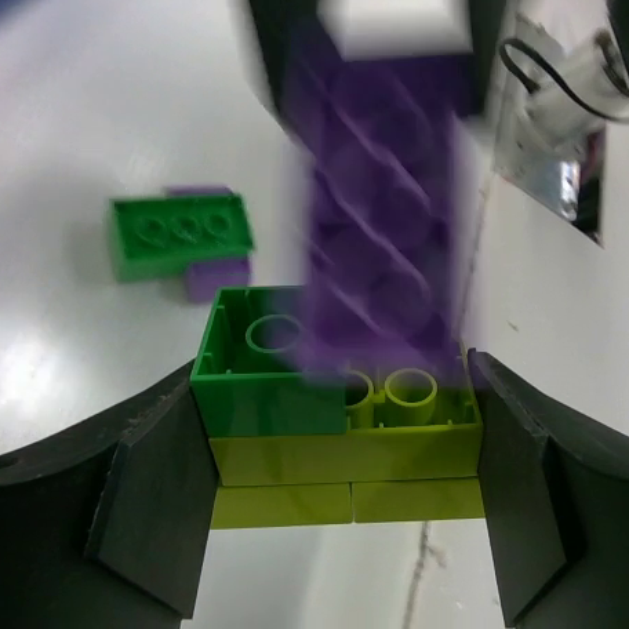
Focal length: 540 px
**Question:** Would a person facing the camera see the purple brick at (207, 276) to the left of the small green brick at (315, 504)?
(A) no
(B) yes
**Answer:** A

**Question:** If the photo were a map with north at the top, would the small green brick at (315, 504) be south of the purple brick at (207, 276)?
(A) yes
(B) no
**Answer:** A

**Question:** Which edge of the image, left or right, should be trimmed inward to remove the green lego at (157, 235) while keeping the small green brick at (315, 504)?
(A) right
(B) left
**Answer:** B

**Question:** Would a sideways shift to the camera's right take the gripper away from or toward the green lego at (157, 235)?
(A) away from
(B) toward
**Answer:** A

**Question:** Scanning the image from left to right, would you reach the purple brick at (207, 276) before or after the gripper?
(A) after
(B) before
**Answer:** B

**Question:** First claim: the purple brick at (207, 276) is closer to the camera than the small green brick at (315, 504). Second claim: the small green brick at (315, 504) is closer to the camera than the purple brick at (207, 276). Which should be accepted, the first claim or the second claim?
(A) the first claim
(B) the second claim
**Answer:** B

